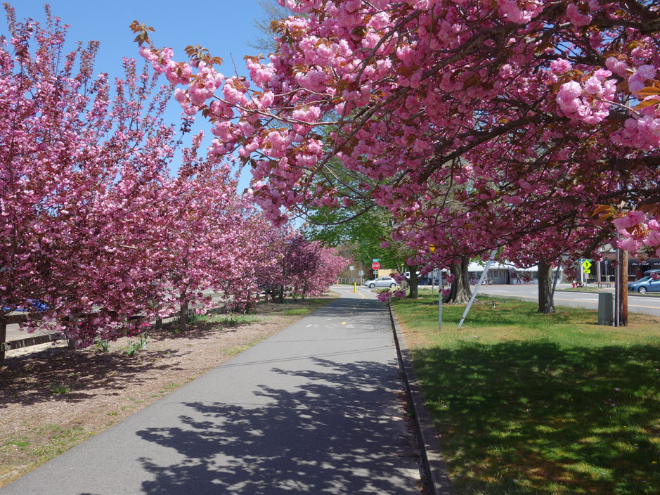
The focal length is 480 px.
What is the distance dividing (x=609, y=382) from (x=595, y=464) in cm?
360

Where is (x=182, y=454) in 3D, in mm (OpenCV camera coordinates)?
(-1584, 2220, 5113)

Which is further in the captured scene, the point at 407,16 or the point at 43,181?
the point at 43,181

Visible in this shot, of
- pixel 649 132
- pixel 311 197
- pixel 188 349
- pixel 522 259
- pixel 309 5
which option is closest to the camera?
pixel 649 132

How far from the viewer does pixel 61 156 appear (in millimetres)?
7121

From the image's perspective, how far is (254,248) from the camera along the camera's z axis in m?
18.0

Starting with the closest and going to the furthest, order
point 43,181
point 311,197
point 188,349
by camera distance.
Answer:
point 311,197, point 43,181, point 188,349

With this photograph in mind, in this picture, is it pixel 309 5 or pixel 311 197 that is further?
pixel 311 197

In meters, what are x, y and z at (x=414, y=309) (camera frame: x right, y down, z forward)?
(4.34, 3.20, 24.90)

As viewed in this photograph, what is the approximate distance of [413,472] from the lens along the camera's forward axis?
476 centimetres

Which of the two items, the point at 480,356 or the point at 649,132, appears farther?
the point at 480,356

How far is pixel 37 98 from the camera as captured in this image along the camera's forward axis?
7126mm

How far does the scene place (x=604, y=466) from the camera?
178 inches

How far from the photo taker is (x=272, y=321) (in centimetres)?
1994

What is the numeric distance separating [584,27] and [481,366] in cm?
635

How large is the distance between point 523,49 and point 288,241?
2589 cm

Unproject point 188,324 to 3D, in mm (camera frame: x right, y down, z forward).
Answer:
(-5324, 2898, 17964)

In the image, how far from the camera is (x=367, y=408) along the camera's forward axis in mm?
7085

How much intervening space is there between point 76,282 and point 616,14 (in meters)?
7.91

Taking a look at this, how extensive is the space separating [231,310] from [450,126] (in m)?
16.9

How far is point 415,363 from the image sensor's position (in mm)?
10063

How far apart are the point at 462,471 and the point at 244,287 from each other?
14.8 metres

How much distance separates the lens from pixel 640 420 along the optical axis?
574 centimetres
